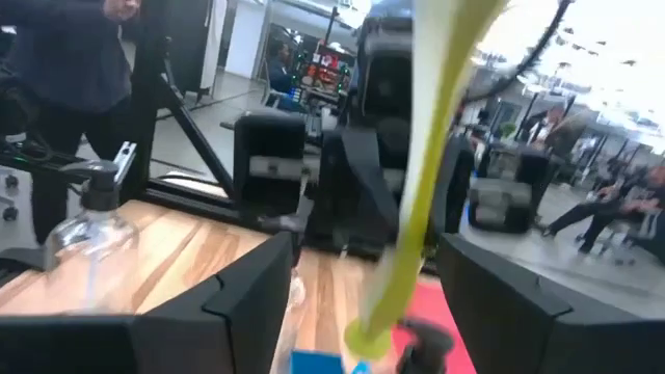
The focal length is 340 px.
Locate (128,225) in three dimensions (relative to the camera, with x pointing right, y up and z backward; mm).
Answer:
(-211, -38, -343)

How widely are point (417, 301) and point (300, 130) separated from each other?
422 mm

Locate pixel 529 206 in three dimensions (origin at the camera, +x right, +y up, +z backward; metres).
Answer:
(0.124, -0.011, -0.211)

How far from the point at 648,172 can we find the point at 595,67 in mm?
1485

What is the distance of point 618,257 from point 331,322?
17.280 ft

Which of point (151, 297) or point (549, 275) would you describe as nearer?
point (151, 297)

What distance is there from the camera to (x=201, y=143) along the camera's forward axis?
62.5cm

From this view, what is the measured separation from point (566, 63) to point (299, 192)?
5310 mm

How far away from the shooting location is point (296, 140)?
0.719 ft

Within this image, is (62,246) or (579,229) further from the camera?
(579,229)

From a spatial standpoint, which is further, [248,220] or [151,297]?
[248,220]

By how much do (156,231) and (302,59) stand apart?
3902mm

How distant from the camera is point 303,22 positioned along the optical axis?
13.865ft

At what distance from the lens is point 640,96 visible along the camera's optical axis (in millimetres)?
4145

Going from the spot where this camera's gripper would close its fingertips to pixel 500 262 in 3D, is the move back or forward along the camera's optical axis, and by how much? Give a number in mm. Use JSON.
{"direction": "back", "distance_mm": 27}

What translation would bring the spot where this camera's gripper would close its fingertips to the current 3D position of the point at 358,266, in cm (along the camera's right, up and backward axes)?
(4.0, -13.5, -56.0)

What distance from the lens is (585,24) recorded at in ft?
13.756

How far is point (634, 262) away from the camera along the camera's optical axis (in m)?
4.300

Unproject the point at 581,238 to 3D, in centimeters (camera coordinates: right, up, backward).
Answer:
(322.2, -64.1, -433.4)

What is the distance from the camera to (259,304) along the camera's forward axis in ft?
0.241

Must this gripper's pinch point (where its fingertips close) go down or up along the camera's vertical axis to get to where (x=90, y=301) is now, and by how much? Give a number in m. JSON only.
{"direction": "down", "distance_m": 0.095}

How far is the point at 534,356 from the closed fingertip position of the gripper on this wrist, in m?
0.056

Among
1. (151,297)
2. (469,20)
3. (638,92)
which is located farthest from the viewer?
(638,92)

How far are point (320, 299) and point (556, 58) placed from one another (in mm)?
5125

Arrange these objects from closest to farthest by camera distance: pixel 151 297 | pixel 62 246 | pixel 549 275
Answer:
pixel 62 246, pixel 151 297, pixel 549 275

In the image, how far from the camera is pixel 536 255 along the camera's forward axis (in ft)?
11.686

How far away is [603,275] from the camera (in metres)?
3.539
